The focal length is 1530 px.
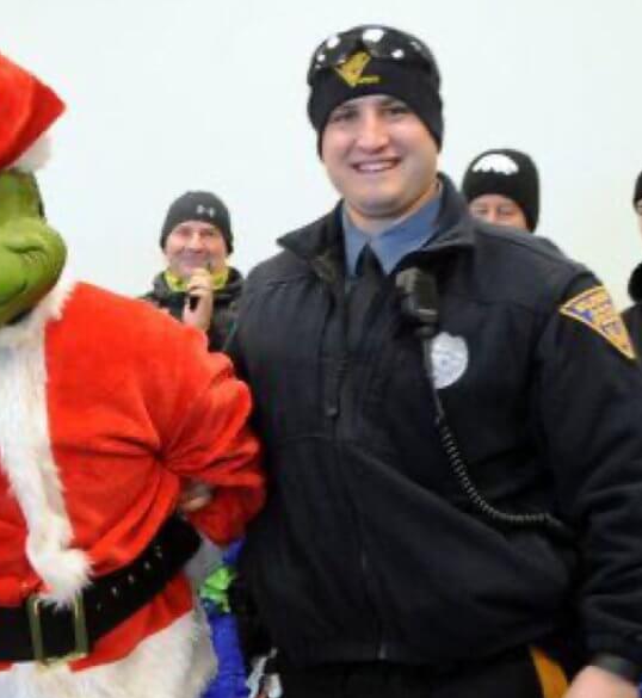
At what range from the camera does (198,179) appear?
4.53 meters

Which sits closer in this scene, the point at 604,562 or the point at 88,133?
the point at 604,562

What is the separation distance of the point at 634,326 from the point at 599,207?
37.7 inches

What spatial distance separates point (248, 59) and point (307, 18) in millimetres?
213

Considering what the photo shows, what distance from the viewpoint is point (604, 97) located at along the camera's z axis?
4062mm

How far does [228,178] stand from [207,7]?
0.50m

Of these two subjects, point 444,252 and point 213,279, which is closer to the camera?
point 444,252

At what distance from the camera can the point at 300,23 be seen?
4388 mm

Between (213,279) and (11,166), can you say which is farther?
(213,279)

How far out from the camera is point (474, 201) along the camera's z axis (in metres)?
3.43

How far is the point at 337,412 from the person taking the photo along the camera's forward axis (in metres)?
1.85

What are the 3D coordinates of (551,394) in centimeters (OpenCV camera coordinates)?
(27, 5, 179)

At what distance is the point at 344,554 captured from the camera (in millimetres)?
1819

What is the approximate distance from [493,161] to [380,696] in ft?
6.10

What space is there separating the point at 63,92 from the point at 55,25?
0.20 metres

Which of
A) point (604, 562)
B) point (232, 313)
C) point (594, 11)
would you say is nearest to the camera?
point (604, 562)

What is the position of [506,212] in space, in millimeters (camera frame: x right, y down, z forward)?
(407, -298, 3404)

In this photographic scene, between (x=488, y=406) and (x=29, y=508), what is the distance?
576mm

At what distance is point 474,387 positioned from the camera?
5.91 ft

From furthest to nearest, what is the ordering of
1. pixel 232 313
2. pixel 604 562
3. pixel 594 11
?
pixel 594 11
pixel 232 313
pixel 604 562

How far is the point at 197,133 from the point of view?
453cm

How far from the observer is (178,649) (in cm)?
199

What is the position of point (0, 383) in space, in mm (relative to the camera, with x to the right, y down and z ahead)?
(-400, 43, 1890)
